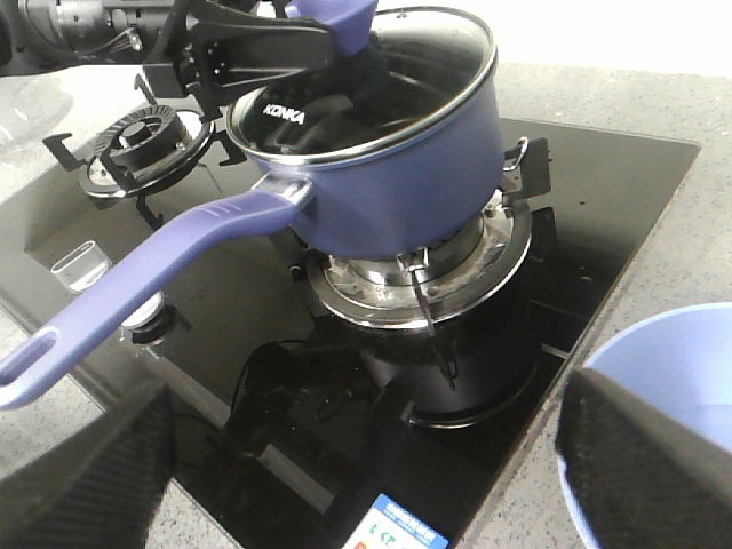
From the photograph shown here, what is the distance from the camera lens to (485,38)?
1.087 ft

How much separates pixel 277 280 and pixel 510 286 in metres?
0.193

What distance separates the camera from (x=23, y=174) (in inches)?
31.33

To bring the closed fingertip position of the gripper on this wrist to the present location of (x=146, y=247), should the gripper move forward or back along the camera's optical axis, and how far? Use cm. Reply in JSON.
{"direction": "forward", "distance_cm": 15.1}

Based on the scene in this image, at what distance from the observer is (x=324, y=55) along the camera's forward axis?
0.994 feet

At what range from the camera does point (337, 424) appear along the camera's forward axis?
351 millimetres

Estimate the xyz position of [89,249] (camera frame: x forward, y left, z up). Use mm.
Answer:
(515, 256, 12)

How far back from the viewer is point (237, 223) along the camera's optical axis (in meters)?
0.285

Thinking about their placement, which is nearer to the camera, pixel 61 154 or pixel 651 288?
pixel 651 288

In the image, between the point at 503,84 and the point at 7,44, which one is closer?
the point at 7,44

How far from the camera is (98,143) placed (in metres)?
0.670

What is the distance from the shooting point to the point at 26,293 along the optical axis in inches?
22.51

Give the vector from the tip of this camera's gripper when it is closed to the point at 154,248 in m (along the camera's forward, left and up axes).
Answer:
(0.150, 0.103, 0.038)

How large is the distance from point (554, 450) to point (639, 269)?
0.459 ft

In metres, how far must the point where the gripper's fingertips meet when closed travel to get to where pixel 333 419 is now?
0.248

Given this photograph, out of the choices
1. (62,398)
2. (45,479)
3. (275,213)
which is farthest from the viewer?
(62,398)

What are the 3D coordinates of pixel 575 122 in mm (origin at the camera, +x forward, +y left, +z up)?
(497, -181, 123)

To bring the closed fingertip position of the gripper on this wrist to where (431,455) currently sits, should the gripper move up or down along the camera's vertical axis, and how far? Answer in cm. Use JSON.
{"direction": "down", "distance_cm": 7.8}

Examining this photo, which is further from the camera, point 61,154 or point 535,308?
point 61,154

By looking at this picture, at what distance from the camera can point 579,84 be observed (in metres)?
0.537

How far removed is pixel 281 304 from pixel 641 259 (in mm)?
262

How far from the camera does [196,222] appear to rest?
0.278m

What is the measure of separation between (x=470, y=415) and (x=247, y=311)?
0.206 metres

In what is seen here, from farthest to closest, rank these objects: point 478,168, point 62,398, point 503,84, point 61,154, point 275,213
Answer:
point 61,154 → point 503,84 → point 62,398 → point 478,168 → point 275,213

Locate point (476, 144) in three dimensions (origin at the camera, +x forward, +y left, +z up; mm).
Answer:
(320, -60, 67)

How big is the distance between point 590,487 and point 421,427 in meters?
0.237

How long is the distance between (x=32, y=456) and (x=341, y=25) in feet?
1.222
